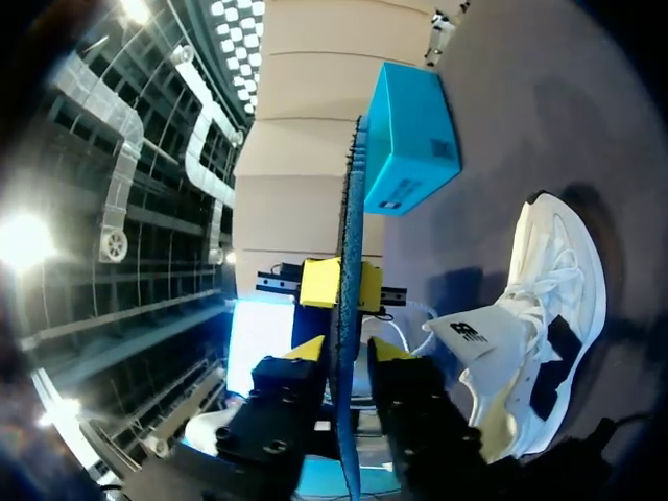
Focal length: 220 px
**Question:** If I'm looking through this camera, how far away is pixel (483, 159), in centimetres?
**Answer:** 28.5 cm

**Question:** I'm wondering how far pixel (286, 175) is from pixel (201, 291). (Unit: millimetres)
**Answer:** 6179 mm

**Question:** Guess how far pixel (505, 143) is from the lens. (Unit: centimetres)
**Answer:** 22.7 cm

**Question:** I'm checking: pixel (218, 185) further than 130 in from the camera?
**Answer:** Yes

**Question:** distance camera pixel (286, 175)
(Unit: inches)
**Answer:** 68.0 in

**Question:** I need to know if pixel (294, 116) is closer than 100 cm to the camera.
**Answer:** No

